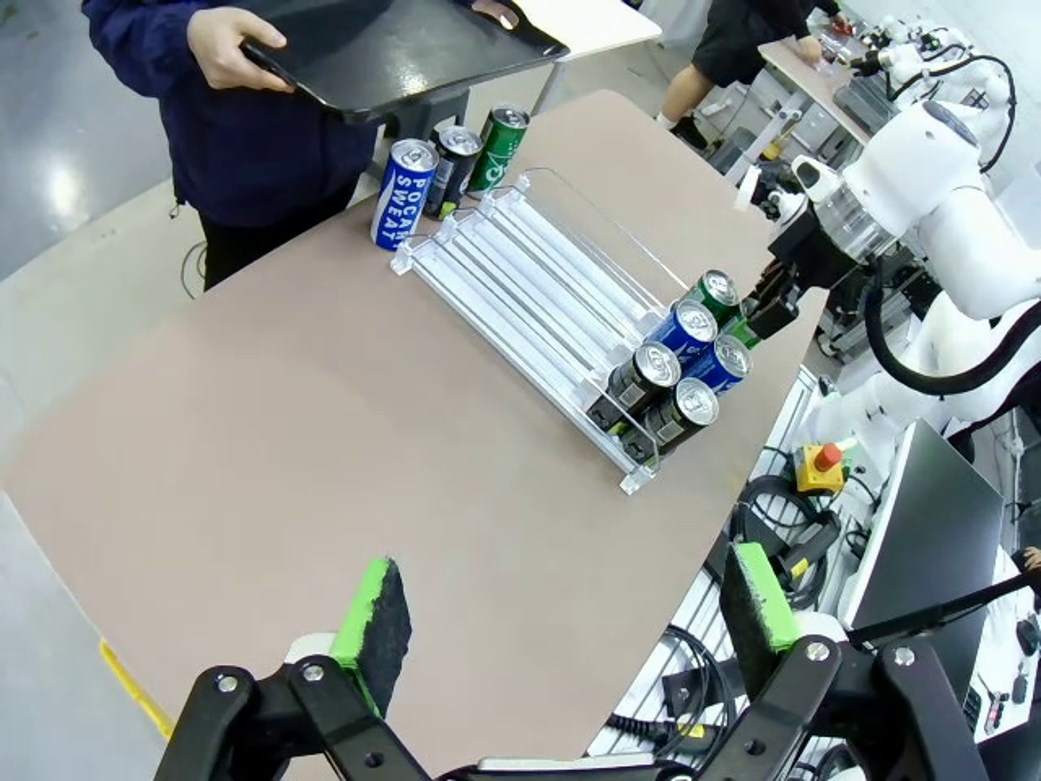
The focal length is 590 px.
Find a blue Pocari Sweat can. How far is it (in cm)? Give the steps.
Location: (688, 329)
Edge pixels: (667, 317), (707, 347)
Apparent size = sqrt((707 - 667)**2 + (347 - 317)**2) = 50 px
Actual size ~ 5.3 cm
Distance from the camera = focal length * actual size / apparent size = 590 * 5.3 / 50 = 62.5 cm
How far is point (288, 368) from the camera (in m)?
0.56
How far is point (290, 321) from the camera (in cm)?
58.4
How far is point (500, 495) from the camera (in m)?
0.58
